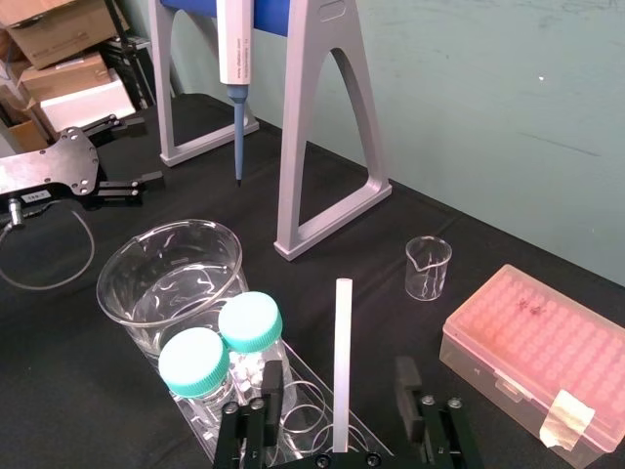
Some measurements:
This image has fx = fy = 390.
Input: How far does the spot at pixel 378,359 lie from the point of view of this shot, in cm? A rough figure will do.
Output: ~32 centimeters
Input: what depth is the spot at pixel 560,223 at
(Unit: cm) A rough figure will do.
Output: ~64 centimeters
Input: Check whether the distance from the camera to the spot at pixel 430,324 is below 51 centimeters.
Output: yes
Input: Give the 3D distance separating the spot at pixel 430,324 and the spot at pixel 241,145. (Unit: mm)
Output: ~258 millimeters
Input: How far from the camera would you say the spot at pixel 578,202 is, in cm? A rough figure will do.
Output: ~60 centimeters
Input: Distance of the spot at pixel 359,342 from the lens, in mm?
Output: ~333 millimeters
